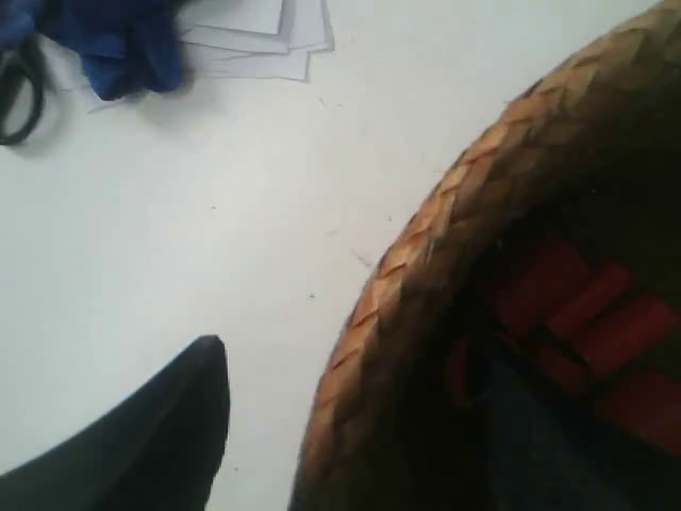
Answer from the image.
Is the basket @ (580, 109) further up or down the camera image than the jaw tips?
Up
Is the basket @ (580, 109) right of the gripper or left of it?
Right
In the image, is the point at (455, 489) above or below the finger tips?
Below
